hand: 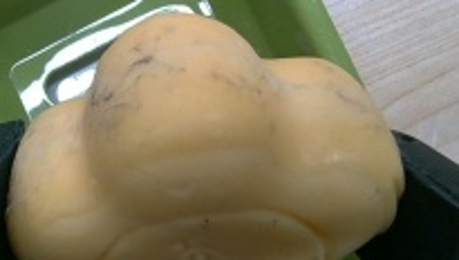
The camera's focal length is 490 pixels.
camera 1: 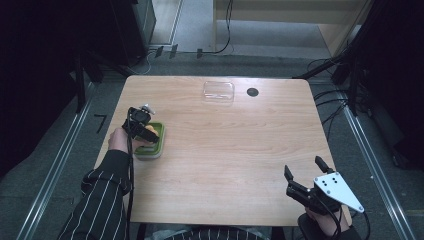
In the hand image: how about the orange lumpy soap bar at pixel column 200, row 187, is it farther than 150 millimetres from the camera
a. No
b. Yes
a. No
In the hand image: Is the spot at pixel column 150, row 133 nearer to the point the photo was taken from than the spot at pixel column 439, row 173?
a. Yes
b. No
a. Yes
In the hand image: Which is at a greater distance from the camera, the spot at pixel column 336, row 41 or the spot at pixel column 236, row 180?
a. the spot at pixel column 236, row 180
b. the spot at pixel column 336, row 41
b. the spot at pixel column 336, row 41
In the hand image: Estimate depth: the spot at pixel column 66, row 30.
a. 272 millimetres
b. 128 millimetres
b. 128 millimetres
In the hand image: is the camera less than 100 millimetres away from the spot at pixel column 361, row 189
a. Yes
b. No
a. Yes
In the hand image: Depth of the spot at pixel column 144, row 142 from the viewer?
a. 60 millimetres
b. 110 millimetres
a. 60 millimetres
